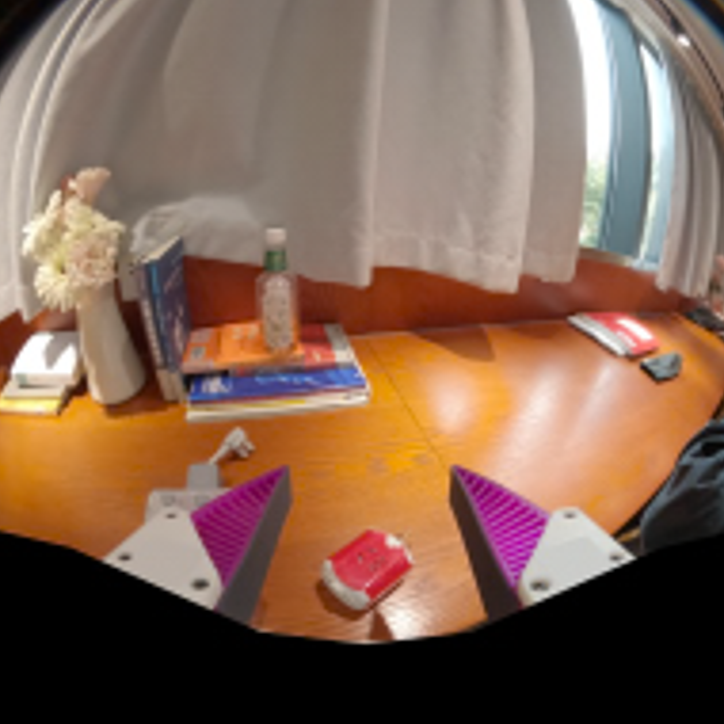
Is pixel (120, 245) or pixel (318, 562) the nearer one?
pixel (318, 562)
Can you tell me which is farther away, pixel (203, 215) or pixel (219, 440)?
pixel (203, 215)
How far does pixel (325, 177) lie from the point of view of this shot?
approx. 17.9 inches
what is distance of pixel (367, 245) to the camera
approx. 19.1 inches
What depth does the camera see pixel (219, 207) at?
approx. 20.3 inches
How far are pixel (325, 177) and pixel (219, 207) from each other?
approx. 8.4 inches
